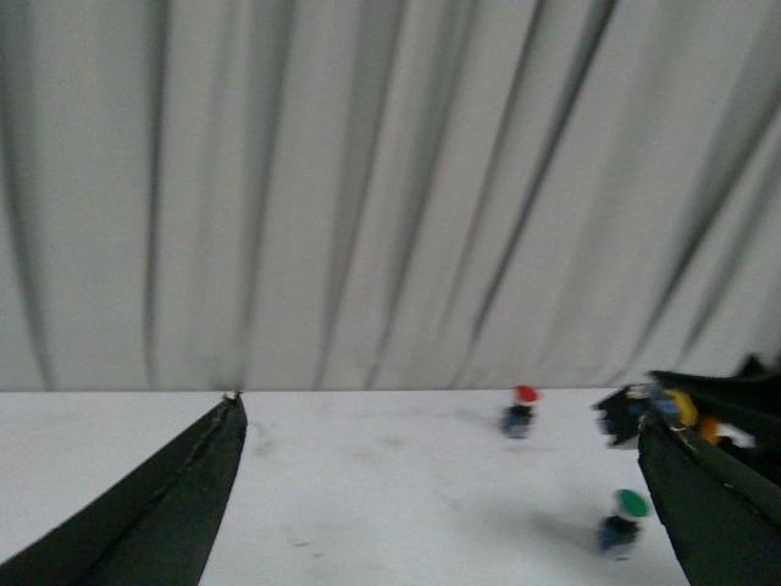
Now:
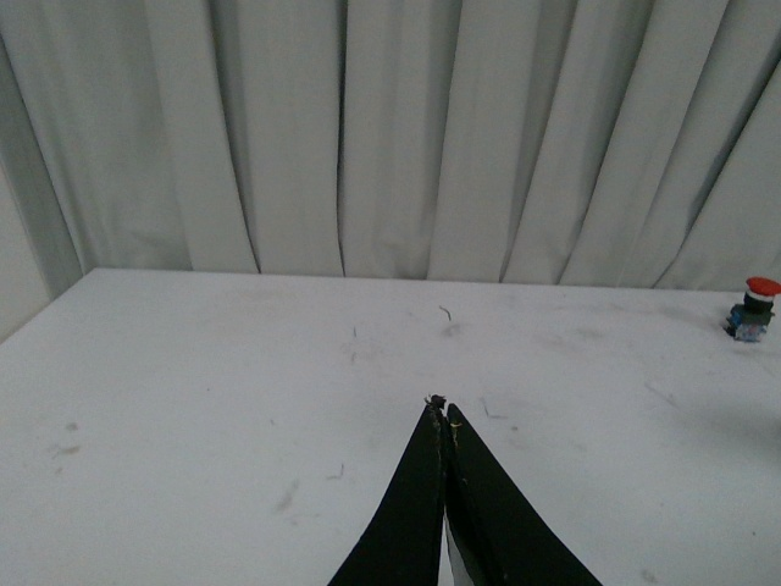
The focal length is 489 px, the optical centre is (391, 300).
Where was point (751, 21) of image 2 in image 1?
[502, 194]
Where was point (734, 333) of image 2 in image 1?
[507, 432]
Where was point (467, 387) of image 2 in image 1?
[275, 514]
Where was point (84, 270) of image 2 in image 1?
out of view
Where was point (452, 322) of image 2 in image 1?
[265, 440]
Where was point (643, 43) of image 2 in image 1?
[426, 201]
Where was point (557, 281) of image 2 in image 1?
[366, 387]
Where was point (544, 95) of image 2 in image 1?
[349, 233]
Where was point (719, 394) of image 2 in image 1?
[493, 494]
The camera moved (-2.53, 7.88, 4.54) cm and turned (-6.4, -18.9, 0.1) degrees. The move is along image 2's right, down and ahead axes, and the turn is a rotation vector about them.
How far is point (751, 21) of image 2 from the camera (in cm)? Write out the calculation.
Match in image 1: (502, 194)
Lens distortion: small
Without the rotation = (502, 194) rotated by (6.4, 18.9, -0.1) degrees = (701, 114)
Parallax in y = 114 - 21 = 93 px
Pixels from centre = 114 - 300 = -186 px
Depth = (focal length · move down - pixels from centre · move ahead) / parallax = (489 · 7.88 - (-186) · 4.54) / 93 = (3853.32 - (-844.44)) / 93 = 4697.76 / 93 = 50.5 cm
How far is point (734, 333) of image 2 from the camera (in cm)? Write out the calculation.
Match in image 1: (507, 432)
Lens distortion: small
Without the rotation = (507, 432) rotated by (6.4, 18.9, -0.1) degrees = (694, 389)
Parallax in y = 389 - 333 = 56 px
Pixels from centre = 389 - 300 = 89 px
Depth = (focal length · move down - pixels from centre · move ahead) / parallax = (489 · 7.88 - 89 · 4.54) / 56 = (3853.32 - 404.06) / 56 = 3449.26 / 56 = 61.6 cm
